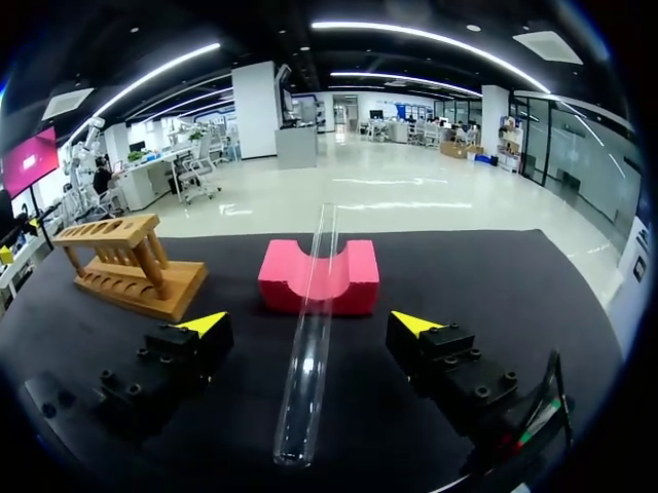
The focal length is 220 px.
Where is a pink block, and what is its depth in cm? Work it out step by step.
Location: (353, 287)
Endpoints: (258, 277), (378, 277)
Size in the image = 378 − 258 = 120 px
Actual size ≈ 7.9 cm
Depth = focal length × actual size / size in the image = 220 × 7.9 / 120 = 14.5 cm
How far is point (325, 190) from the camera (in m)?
2.67
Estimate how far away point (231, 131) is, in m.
4.58
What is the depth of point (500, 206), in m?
2.18
